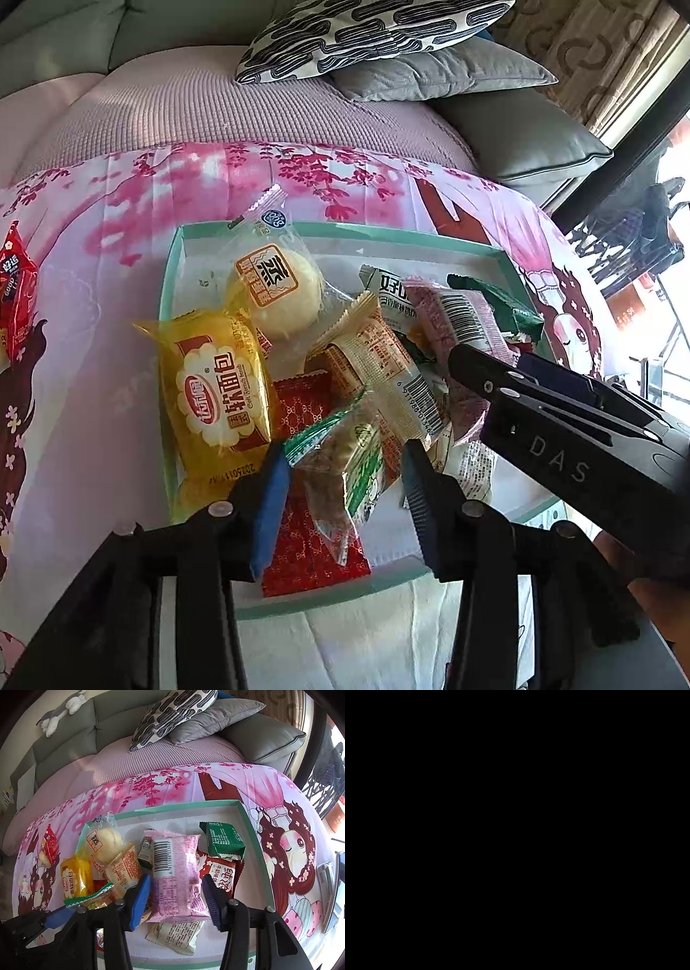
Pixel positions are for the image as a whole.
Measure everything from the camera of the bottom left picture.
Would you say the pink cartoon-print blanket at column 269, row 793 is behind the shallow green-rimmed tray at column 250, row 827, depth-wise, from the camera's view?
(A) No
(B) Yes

(B)

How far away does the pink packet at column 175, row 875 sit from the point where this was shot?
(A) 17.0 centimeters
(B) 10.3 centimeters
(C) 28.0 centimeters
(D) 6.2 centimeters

(B)

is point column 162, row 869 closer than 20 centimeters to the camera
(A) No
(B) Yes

(B)

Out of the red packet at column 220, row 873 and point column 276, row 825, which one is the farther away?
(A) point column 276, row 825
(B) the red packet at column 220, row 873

(A)

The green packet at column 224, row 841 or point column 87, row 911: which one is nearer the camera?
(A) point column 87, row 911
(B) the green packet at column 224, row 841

(A)

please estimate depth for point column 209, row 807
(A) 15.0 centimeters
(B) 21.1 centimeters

(B)

